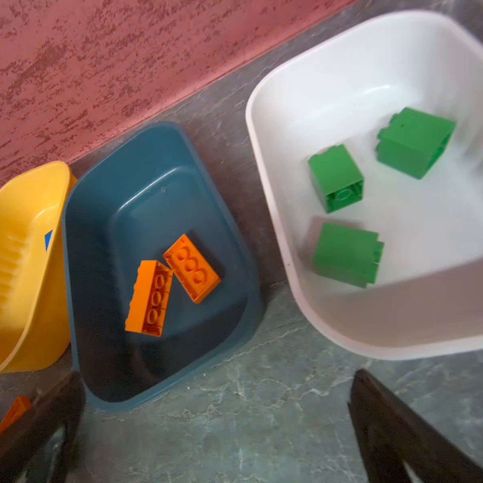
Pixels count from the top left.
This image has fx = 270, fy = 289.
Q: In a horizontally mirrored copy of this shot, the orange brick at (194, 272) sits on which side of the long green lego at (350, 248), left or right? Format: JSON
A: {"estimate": "right"}
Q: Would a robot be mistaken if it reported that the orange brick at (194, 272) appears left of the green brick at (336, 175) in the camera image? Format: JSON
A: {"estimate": "no"}
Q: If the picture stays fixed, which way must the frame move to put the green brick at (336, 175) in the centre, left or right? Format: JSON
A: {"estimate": "right"}
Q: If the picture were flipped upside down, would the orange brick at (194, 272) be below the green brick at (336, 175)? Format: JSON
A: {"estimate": "no"}
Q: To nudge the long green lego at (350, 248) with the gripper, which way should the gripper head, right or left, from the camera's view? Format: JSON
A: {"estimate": "right"}
